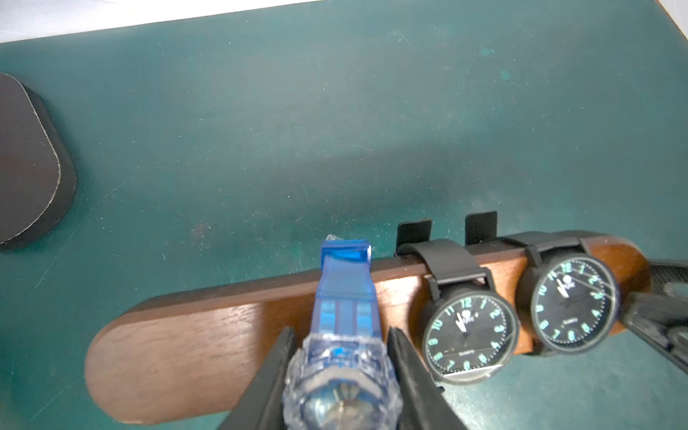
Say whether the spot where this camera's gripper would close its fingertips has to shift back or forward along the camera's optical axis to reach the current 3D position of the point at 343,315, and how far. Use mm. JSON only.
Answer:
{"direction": "back", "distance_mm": 19}

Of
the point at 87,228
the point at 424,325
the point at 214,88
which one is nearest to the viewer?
the point at 424,325

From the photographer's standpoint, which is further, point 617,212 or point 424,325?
point 617,212

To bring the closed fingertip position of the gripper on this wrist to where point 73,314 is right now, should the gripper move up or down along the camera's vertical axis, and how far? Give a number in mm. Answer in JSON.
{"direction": "down", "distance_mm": 48}

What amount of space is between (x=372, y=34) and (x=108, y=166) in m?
0.365

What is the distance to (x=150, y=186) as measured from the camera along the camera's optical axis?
0.271 metres

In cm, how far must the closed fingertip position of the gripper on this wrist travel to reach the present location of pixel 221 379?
4.9

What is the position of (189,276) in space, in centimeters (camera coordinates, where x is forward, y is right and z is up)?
(24.6, -15.4, -6.7)

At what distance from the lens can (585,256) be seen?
0.098 m

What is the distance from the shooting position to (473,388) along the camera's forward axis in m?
0.225

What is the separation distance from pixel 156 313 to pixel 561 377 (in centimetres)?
33.4

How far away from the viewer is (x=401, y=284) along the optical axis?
99mm

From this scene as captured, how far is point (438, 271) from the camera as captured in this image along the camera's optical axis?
0.319 ft

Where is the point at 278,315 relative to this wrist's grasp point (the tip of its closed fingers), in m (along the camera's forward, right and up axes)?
(0.002, -0.025, 0.010)

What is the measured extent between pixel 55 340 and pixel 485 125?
50.5 centimetres

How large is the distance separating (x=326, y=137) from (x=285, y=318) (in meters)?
0.228

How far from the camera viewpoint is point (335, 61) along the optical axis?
1.055 ft

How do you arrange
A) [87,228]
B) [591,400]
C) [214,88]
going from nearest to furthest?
[591,400], [87,228], [214,88]

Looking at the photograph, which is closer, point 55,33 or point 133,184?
point 133,184

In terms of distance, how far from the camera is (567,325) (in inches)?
3.91

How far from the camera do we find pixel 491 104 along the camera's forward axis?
0.309 meters

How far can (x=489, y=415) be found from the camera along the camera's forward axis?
0.220 metres

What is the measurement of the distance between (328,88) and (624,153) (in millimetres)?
373

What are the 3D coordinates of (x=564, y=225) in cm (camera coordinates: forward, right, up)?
(26.9, 25.1, -1.9)

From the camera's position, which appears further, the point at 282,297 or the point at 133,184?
the point at 133,184

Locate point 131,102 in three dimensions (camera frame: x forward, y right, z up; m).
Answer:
(0.298, -0.259, 0.122)

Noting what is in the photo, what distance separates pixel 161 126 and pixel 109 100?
3.09 inches
